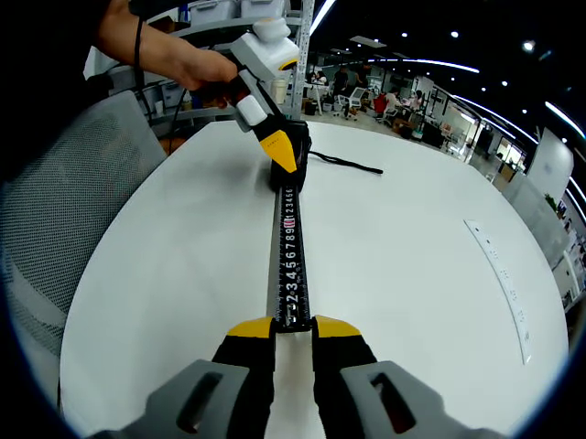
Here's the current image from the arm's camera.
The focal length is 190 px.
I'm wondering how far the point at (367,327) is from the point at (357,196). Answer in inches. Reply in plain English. My estimate is 7.3 in.
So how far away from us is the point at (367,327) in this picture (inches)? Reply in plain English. Roughly 5.3 in.
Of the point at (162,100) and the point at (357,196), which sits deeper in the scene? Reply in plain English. The point at (162,100) is deeper.
